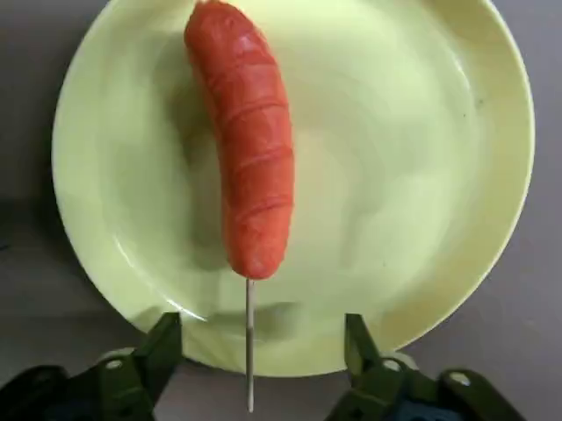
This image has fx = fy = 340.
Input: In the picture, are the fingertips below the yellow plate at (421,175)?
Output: Yes.
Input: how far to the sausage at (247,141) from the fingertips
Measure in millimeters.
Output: I'd put it at 86 mm.
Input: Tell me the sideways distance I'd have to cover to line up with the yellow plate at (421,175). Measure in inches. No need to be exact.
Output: 3 in right to line up with the yellow plate at (421,175).
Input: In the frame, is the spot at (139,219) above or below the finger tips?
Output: The spot at (139,219) appears above the finger tips in the frame.
